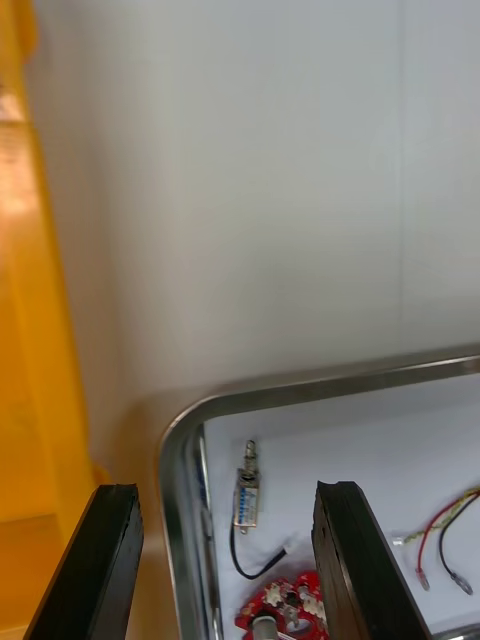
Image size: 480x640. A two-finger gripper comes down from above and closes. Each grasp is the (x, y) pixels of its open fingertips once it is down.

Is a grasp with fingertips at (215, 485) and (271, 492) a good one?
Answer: Yes

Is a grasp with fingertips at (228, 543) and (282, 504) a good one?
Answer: No

